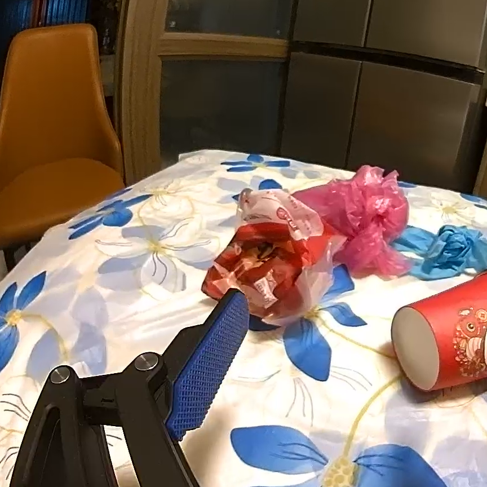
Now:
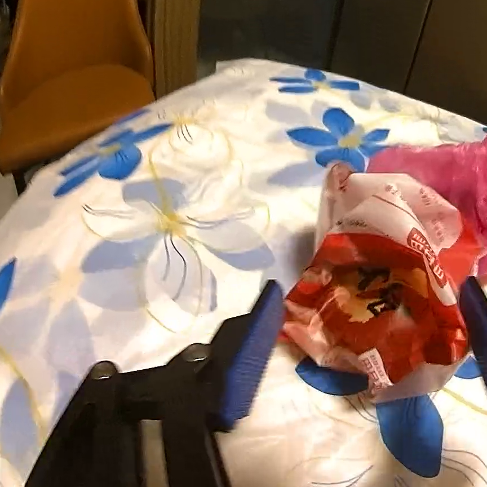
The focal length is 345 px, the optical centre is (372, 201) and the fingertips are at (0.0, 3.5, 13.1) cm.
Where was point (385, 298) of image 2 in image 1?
[271, 255]
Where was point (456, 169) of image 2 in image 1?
[332, 197]
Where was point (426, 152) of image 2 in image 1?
[314, 190]
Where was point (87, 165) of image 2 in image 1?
[92, 221]
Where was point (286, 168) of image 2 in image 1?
[231, 217]
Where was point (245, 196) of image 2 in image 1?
[204, 233]
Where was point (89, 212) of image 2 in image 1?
[100, 243]
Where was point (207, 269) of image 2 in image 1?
[180, 270]
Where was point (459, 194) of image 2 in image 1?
[338, 213]
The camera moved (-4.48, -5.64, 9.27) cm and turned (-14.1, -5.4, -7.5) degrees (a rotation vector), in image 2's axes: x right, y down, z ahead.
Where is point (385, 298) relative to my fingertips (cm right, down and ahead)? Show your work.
In image 1: (271, 255)
Lens distortion: small
Corrected for the turn = (271, 255) rotated by (14.1, 5.4, 7.5) degrees = (305, 158)
Parallax in y = 158 − 298 = -140 px
Pixels from centre = 158 − 201 = -43 px
Depth = (focal length × move down − pixels from centre × move ahead) ÷ parallax = (345 × (-5.64) − (-43) × 9.27) ÷ (-140) = (-1945.8 − (-398.61)) ÷ (-140) = -1547.19 ÷ (-140) = 11.1 cm
Right of the camera = (x − centre x) × depth ÷ focal length = (385 − 372) × 11.1 ÷ 345 = 0.4 cm
Down from the camera = (y − centre y) × depth ÷ focal length = (298 − 201) × 11.1 ÷ 345 = 3.1 cm
From the fingertips = (right, down, depth) − fingertips = (0.4, 3.1, 11.1) − (0.0, 3.5, 13.1) = (0.4, -0.4, -2.0) cm
Would the fingertips close on that exact spot? yes
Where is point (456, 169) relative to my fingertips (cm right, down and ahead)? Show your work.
In image 1: (332, 197)
Lens distortion: small
Corrected for the turn = (332, 197) rotated by (14.1, 5.4, 7.5) degrees = (371, 107)
Parallax in x = 371 − 456 = -85 px
Pixels from centre = 371 − 372 = -1 px
Depth = (focal length × move right − pixels from centre × move ahead) ÷ parallax = (345 × (-4.48) − (-1) × 9.27) ÷ (-85) = (-1545.6 − (-9.27)) ÷ (-85) = -1536.33 ÷ (-85) = 18.1 cm
Right of the camera = (x − centre x) × depth ÷ focal length = (456 − 372) × 18.1 ÷ 345 = 4.4 cm
Down from the camera = (y − centre y) × depth ÷ focal length = (169 − 201) × 18.1 ÷ 345 = -1.7 cm
From the fingertips = (right, down, depth) − fingertips = (4.4, -1.7, 18.1) − (0.0, 3.5, 13.1) = (4.4, -5.2, 5.0) cm
Would the fingertips close on that exact spot? no
